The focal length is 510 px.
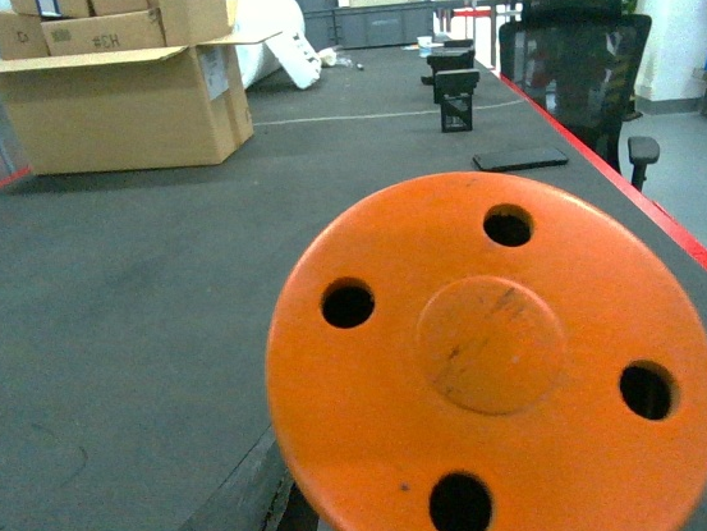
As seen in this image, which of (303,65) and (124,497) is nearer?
(124,497)

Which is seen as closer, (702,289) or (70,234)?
(702,289)

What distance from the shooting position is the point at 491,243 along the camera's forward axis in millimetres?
76

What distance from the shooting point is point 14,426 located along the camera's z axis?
0.493 meters

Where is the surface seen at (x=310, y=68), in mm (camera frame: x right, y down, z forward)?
(-159, -729, 1920)

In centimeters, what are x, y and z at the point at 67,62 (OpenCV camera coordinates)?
(-55.2, -39.4, 102.5)

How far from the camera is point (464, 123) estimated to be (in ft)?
3.976

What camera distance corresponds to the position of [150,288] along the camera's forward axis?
703 mm

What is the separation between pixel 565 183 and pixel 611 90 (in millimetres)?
1081

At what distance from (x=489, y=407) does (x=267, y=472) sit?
34 mm

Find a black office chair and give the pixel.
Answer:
[575,51]

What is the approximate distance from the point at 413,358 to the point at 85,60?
1.161 m

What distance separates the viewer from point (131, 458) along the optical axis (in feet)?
1.451

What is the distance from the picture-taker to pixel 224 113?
119.2 cm

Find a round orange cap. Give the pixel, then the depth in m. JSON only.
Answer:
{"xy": [492, 371], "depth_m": 0.071}

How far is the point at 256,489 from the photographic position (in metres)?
0.073

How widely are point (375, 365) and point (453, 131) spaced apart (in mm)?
1222

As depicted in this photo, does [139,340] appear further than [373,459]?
Yes

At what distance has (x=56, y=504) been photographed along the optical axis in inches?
16.12
